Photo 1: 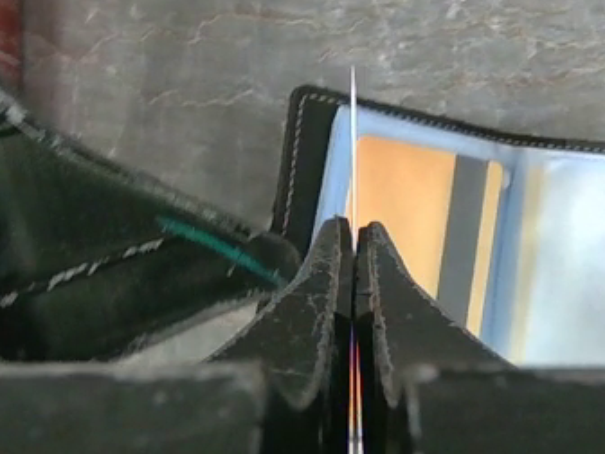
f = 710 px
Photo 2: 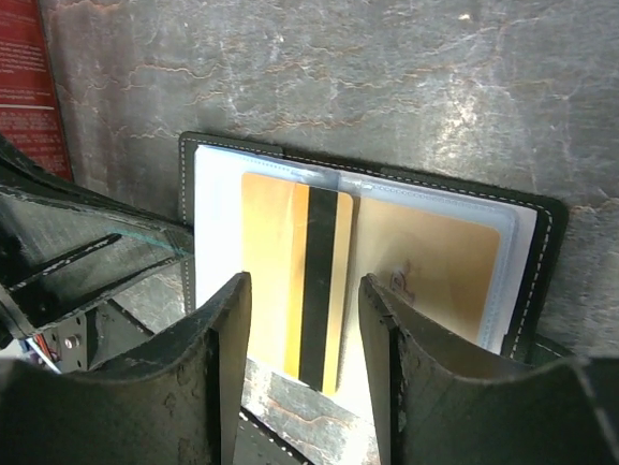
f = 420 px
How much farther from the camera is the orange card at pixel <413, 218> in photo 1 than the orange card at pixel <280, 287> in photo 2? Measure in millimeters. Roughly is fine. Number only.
60

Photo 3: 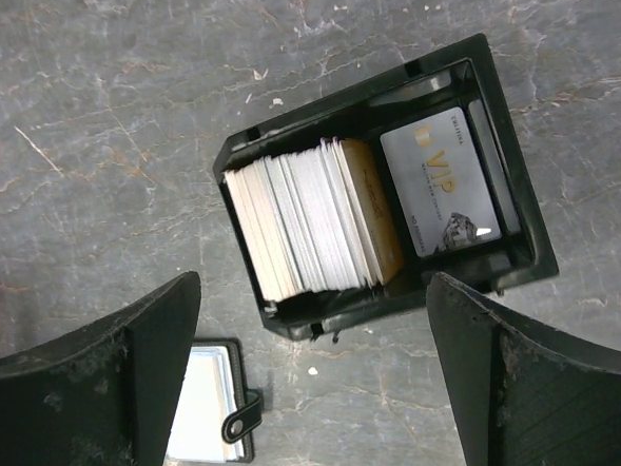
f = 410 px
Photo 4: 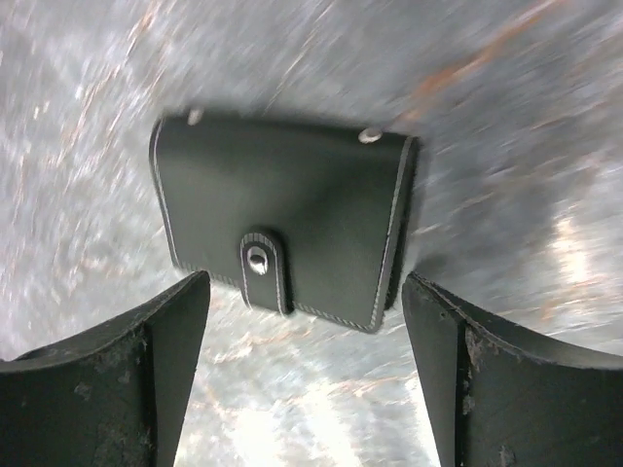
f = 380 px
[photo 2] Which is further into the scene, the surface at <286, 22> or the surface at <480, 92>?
surface at <286, 22>

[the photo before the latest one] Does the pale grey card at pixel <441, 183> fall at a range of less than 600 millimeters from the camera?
yes

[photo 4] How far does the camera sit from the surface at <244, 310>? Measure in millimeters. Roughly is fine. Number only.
199

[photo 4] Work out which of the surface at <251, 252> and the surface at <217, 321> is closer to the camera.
surface at <251, 252>

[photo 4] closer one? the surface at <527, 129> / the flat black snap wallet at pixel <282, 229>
surface at <527, 129>

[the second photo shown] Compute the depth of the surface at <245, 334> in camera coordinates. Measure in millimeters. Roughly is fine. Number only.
131

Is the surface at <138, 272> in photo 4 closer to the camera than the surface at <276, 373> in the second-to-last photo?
yes

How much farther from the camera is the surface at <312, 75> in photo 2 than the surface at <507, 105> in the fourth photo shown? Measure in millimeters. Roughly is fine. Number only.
41

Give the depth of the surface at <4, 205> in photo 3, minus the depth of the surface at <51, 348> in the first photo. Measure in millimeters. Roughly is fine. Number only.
209

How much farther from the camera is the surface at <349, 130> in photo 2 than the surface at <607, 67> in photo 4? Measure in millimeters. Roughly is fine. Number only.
50

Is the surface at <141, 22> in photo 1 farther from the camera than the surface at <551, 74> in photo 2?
yes

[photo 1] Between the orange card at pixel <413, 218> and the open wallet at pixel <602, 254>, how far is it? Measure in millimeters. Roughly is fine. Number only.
64

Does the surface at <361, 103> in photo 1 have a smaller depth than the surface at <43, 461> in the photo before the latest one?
no

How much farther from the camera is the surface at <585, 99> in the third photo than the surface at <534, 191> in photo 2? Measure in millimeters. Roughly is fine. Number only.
124

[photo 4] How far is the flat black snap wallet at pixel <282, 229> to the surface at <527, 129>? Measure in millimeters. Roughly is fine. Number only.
91

